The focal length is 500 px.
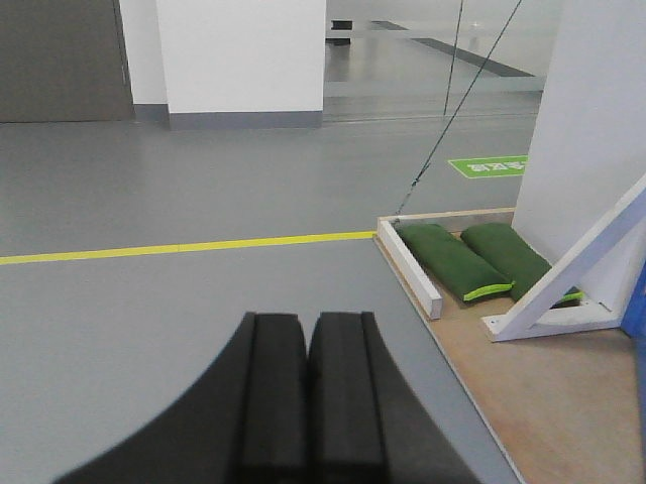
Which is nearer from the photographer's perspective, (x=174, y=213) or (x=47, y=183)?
(x=174, y=213)

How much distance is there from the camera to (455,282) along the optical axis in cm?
154.7

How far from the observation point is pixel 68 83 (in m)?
3.097

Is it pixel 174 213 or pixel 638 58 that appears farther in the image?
pixel 174 213

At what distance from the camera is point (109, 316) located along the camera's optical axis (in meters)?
1.507

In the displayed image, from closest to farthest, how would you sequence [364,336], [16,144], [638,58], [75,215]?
[364,336], [638,58], [75,215], [16,144]

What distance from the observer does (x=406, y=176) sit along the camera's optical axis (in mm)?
2467

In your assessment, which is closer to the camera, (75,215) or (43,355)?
(43,355)

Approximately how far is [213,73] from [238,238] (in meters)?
1.437

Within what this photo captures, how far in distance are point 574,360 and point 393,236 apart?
0.679 meters

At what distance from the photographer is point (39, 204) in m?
2.174

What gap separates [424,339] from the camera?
1425 mm

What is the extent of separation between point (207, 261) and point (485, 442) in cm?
106.0

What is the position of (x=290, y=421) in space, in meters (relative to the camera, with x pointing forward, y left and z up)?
(0.098, 0.004, -0.040)

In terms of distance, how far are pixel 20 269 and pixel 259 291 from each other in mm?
838

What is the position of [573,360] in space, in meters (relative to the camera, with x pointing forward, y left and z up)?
(1.335, -0.705, -0.373)

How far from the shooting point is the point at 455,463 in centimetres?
9.0

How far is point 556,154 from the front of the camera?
5.427 ft

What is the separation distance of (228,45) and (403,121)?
120.5cm

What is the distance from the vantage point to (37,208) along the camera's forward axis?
214.3 centimetres

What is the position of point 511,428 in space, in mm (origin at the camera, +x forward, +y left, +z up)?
(1144, -461, -474)

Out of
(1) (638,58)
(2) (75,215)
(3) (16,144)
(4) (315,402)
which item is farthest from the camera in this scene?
(3) (16,144)

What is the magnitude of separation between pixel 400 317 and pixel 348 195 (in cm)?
87.6
